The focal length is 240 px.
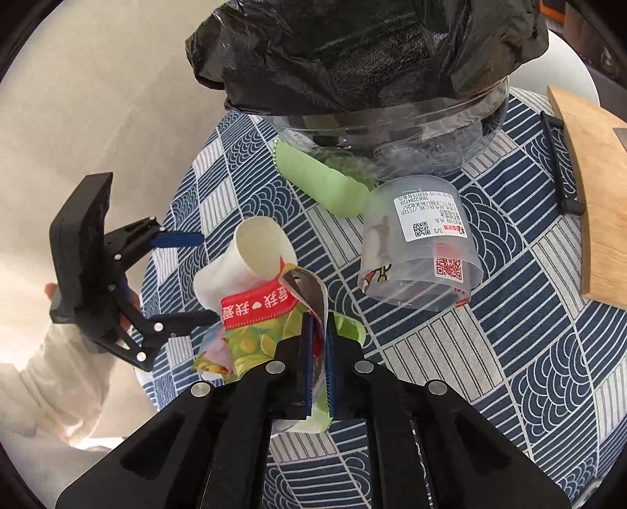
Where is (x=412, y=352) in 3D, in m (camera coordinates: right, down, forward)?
(0.075, 0.069, 0.160)

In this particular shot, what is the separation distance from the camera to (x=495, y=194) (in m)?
0.155

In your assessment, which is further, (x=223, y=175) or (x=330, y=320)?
(x=223, y=175)

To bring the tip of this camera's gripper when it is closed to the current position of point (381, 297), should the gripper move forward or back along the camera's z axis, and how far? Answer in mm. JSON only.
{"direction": "forward", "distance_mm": 50}

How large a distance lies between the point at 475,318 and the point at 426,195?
99 mm

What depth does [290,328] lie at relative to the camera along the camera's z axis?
146 mm

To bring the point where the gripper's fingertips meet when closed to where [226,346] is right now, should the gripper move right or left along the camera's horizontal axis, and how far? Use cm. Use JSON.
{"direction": "left", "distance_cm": 6.1}

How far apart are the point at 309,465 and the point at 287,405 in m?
0.174

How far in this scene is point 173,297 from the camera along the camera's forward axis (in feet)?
1.078

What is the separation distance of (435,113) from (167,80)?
723mm

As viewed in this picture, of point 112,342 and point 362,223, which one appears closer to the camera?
point 112,342

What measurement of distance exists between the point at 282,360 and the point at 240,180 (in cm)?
29.2

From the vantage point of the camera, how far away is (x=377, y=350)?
6.83 inches

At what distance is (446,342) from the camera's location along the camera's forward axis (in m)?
0.150

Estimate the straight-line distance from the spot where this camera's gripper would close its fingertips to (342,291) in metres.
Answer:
0.077

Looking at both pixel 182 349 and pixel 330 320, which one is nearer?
pixel 330 320

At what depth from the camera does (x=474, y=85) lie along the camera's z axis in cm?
7.5

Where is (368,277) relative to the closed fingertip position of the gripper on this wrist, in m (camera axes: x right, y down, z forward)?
(0.029, -0.027, 0.000)

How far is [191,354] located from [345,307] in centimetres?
22.1

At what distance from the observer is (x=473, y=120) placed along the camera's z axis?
0.356 ft

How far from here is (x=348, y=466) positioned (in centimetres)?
15.0

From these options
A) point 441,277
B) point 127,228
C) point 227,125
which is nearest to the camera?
point 441,277

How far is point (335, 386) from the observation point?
74 millimetres

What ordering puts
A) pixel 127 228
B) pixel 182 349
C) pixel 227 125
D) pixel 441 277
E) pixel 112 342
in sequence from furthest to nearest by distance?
pixel 227 125
pixel 182 349
pixel 127 228
pixel 112 342
pixel 441 277

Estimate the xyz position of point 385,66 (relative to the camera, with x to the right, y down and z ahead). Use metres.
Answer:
(0.031, -0.083, 0.075)

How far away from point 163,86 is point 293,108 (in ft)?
2.162

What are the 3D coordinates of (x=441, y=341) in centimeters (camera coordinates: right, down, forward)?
(9.4, 5.9, 15.2)
